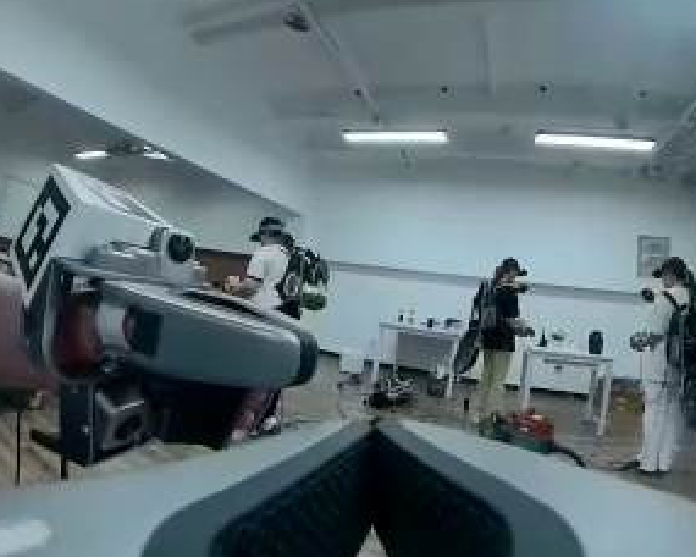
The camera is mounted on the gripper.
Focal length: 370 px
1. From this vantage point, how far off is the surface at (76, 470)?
1.55 m
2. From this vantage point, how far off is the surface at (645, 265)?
3.89 m
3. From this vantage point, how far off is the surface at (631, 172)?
3.95 m
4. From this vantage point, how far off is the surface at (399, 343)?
4.87 m
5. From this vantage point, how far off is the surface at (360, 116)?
4.44 m
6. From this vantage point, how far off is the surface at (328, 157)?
5.65 m
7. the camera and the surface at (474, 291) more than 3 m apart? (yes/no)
Yes
